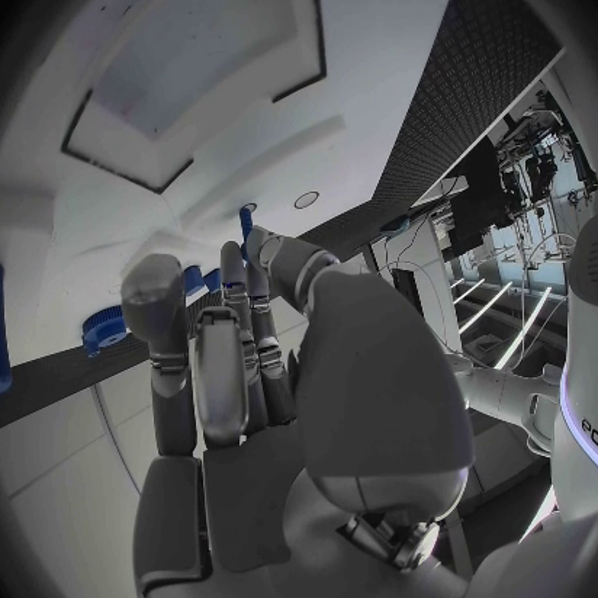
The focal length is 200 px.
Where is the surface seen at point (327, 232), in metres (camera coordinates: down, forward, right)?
(-0.095, 0.341, 0.051)

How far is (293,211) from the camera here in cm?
17.7

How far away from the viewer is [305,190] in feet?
0.49

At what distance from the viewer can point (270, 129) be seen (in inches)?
3.15

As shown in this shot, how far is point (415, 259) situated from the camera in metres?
1.28

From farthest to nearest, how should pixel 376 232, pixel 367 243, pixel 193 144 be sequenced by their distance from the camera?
pixel 367 243 → pixel 376 232 → pixel 193 144

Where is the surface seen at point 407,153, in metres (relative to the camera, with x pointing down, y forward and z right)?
(-0.123, 0.163, 0.111)

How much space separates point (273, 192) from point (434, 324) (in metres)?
1.55

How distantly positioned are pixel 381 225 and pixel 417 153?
0.40 m

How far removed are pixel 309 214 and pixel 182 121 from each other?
0.17 metres

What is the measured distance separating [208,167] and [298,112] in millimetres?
48

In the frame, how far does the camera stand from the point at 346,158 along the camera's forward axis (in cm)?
13.3

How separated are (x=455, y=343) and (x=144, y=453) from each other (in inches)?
93.15

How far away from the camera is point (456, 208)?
35.58 inches

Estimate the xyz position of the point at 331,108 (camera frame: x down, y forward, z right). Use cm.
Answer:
(-7.9, 8.2, 1.6)

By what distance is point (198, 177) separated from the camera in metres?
0.09

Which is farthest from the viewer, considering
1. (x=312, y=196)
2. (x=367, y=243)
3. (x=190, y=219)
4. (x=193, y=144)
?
(x=367, y=243)

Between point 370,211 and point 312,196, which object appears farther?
point 370,211

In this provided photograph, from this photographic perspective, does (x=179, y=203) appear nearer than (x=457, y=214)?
Yes

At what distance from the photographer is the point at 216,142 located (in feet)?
0.24

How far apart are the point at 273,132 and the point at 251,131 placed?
1.2 centimetres

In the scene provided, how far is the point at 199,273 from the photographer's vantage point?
0.17 m

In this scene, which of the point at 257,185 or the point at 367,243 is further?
the point at 367,243
